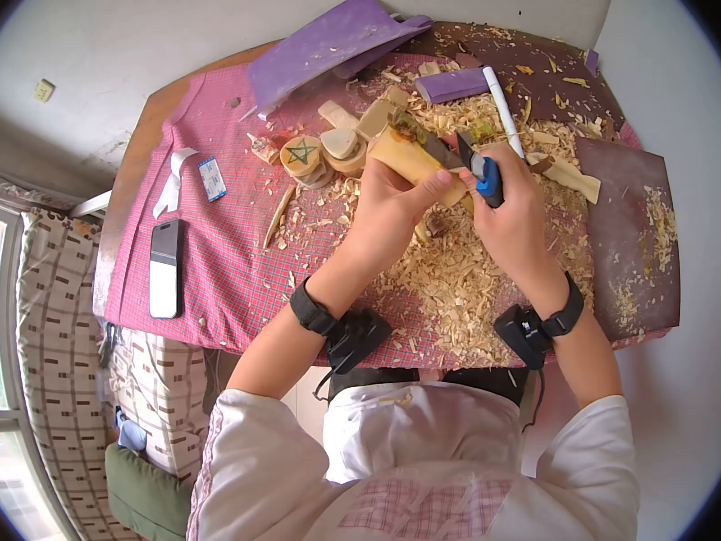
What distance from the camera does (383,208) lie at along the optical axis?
21.1 cm

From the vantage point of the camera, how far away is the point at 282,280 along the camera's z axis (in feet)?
1.045

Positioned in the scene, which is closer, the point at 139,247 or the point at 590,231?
the point at 590,231

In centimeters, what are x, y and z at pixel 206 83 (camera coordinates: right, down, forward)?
(-32.2, -39.6, 42.0)

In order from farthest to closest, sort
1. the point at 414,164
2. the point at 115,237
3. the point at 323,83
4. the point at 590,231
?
the point at 115,237 > the point at 323,83 > the point at 590,231 > the point at 414,164

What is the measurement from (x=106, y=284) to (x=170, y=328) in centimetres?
24.7

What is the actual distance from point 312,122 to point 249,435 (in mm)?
390

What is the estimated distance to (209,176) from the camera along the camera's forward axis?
35.9 centimetres

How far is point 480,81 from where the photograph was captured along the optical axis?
29.4cm

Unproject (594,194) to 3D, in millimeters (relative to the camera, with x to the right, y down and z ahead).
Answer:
(297, -94, 247)

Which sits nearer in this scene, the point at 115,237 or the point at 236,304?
the point at 236,304

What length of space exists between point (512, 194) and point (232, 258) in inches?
12.72

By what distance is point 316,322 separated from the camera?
9.57 inches

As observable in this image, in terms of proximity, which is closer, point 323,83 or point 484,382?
point 323,83

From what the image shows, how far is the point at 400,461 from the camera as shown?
0.315 metres

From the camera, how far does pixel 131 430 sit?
0.708 metres

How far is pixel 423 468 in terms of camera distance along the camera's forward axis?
23.6 cm

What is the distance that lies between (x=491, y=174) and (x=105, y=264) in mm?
671

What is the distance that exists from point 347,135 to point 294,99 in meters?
0.164

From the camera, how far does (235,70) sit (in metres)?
0.409

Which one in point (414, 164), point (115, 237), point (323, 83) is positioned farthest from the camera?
point (115, 237)

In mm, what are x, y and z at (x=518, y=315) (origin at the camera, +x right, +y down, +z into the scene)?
(155, 44, 238)

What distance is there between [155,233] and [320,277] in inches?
12.85
